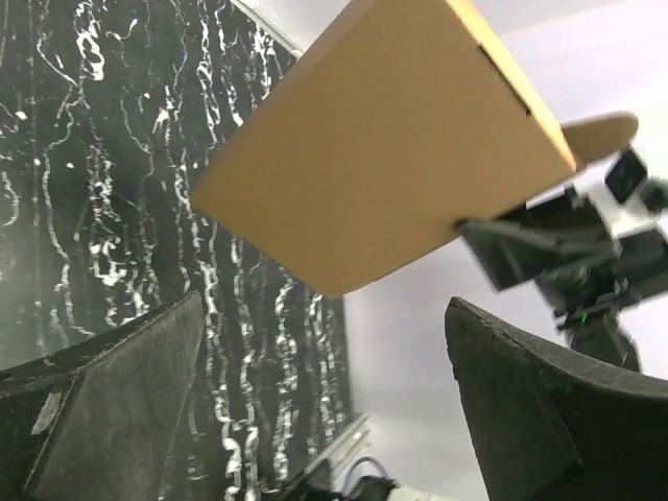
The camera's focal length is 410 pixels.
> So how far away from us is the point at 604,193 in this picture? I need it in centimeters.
36.7 centimeters
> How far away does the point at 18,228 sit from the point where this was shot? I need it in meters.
0.305 meters
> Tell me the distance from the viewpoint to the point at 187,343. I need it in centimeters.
13.2 centimeters
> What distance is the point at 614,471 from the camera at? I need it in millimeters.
63 millimeters
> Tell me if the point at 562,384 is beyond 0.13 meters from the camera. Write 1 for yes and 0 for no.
0
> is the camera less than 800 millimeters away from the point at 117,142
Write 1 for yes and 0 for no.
1
